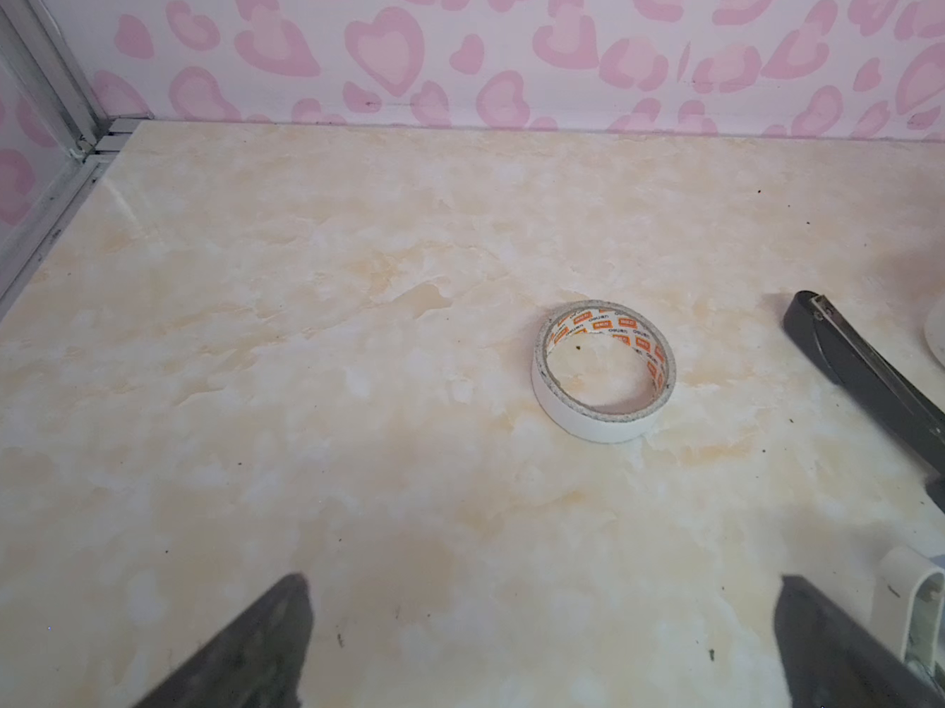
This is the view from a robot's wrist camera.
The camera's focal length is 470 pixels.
- Would a small leftward shift of the gripper, as seen by the wrist camera, take it away from or toward the tape roll?
(a) toward (b) away from
- b
- Relative to the gripper in the camera image, which side does the tape roll occupy, left or right?
(a) right (b) left
- a
